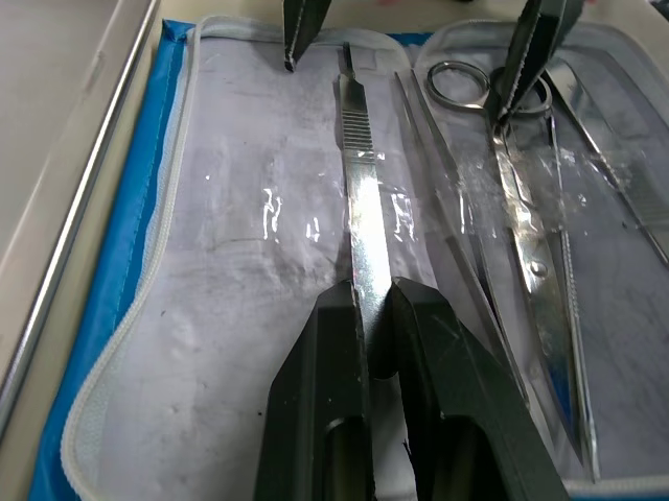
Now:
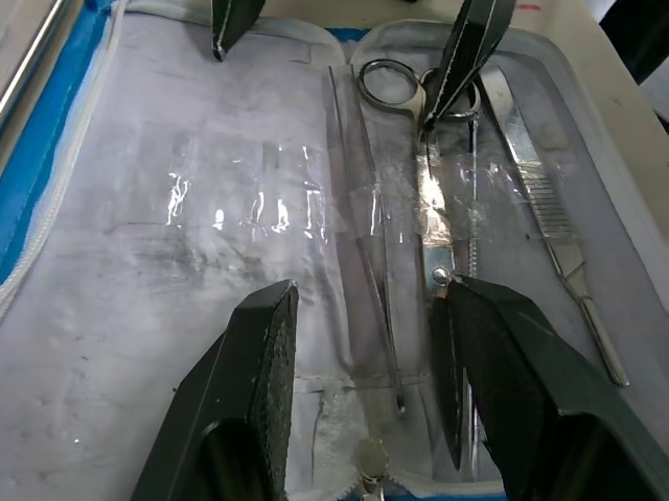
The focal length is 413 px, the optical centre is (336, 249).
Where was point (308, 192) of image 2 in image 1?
[393, 196]
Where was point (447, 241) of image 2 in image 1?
[541, 234]
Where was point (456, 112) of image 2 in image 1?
[526, 107]
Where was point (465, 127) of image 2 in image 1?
[540, 122]
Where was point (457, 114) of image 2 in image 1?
[529, 109]
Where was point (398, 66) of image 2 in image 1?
[464, 66]
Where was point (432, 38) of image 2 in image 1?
[493, 37]
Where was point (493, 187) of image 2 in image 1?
[580, 178]
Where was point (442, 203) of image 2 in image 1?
[529, 196]
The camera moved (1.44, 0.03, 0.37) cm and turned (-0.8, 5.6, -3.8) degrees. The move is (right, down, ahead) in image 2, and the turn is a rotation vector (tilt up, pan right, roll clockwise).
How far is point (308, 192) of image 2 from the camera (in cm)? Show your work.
Match in image 1: (393, 196)
Lens distortion: small
With the camera's turn undone = (393, 196) rotated by (0.8, -5.6, 3.8) degrees = (356, 193)
Shift in x = 356 - 308 = 48 px
Pixels from centre = 356 - 336 = 20 px
Depth = (focal length * move right - pixels from centre * move ahead) / shift = (413 * 1.44 - 20 * 0.37) / 48 = (594.72 - 7.4) / 48 = 587.32 / 48 = 12.2 cm
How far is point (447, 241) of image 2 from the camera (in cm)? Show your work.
Match in image 1: (541, 234)
Lens distortion: small
With the camera's turn undone = (541, 234) rotated by (0.8, -5.6, 3.8) degrees = (494, 241)
Shift in x = 494 - 447 = 47 px
Pixels from centre = 494 - 336 = 158 px
Depth = (focal length * move right - pixels from centre * move ahead) / shift = (413 * 1.44 - 158 * 0.37) / 47 = (594.72 - 58.46) / 47 = 536.26 / 47 = 11.4 cm
